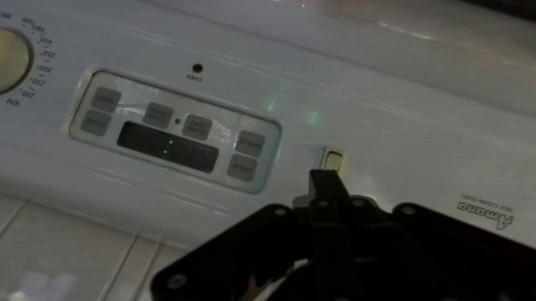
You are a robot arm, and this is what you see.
the square grey button located at 243,164 depth from viewpoint: 216 mm
the square grey button located at 243,164 physical width: 19 mm
